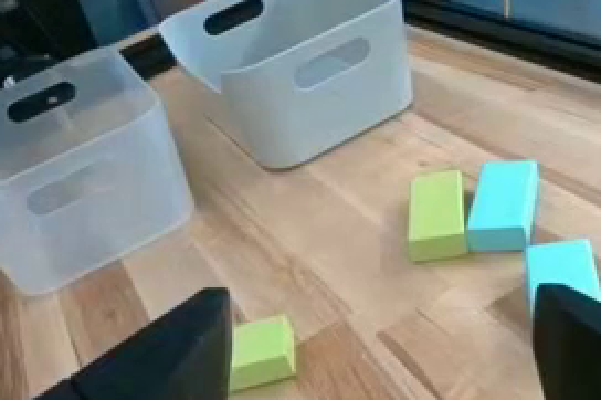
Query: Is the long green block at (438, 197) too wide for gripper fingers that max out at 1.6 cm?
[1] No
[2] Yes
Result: 2
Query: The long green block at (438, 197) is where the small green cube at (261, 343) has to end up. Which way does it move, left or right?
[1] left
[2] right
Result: 2
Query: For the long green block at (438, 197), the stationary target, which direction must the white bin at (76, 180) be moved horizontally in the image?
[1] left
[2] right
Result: 2
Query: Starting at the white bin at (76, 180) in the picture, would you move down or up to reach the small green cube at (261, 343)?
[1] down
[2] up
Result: 1
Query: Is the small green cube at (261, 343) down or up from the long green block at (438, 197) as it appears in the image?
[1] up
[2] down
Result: 2
